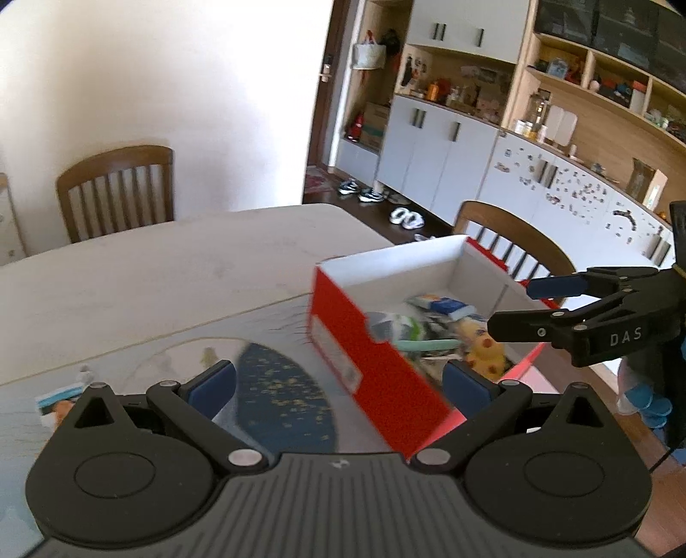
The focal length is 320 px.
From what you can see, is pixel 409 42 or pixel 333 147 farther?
pixel 333 147

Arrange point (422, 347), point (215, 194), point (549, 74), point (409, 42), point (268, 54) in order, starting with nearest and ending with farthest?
point (422, 347), point (268, 54), point (215, 194), point (549, 74), point (409, 42)

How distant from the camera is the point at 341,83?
2562mm

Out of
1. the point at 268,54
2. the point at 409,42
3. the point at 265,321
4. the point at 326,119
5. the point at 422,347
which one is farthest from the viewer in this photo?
the point at 326,119

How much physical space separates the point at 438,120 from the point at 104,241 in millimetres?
2172

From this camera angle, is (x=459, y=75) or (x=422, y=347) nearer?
(x=422, y=347)

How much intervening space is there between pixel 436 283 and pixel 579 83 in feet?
6.033

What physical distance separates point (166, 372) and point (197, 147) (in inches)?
39.55

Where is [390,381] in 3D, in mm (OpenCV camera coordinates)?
(46, 84, 275)

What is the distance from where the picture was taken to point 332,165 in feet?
10.013

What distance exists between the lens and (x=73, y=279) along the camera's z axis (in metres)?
0.389

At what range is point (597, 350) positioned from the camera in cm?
11.2

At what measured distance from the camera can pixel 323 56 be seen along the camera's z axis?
95.18 inches

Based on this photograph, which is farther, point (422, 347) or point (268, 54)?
point (268, 54)

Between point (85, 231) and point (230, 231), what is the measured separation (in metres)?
0.754

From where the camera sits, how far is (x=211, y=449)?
60 millimetres

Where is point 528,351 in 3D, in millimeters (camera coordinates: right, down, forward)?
(283, 97, 419)

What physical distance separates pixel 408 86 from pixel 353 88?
2.028 feet

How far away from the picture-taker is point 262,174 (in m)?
1.276

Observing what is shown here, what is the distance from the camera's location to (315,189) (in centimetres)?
269.8

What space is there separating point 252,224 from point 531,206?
5.570 feet

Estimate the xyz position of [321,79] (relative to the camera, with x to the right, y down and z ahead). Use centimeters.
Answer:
(-16.9, -194.3, 257.2)

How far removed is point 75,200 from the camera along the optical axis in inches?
30.62
